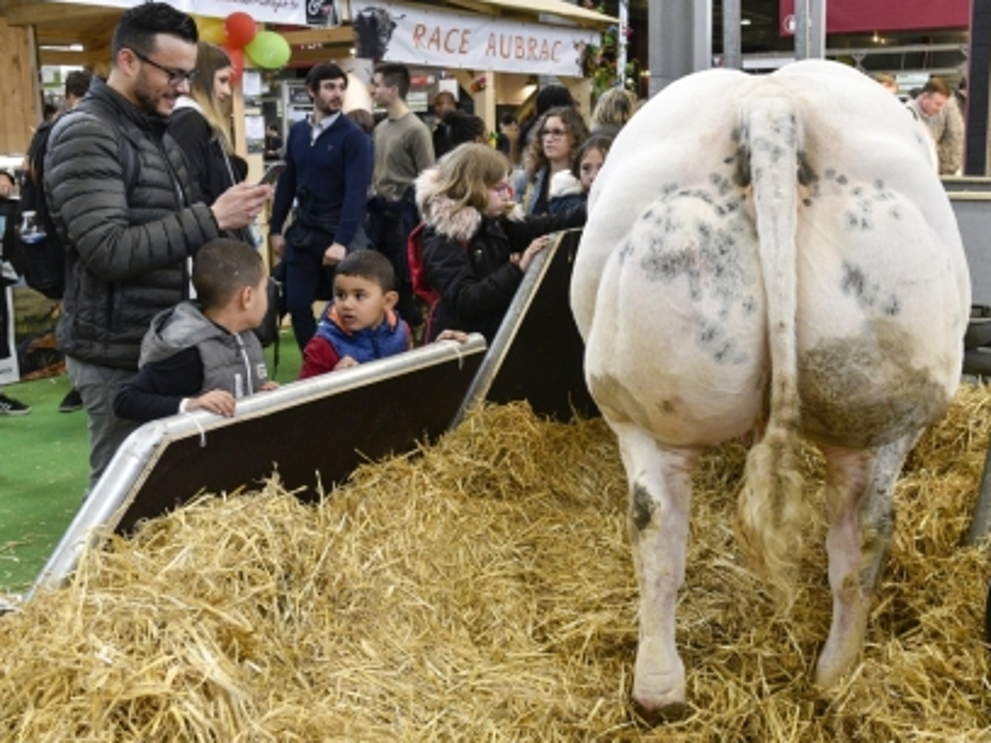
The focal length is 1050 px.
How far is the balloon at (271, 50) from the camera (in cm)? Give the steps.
Edges: (245, 50), (291, 50)
Real span ≈ 30.8 cm
Apparent span = 291 - 245 = 46 px
Depth = focal length * real span / apparent span = 1050 * 30.8 / 46 = 703.0 cm
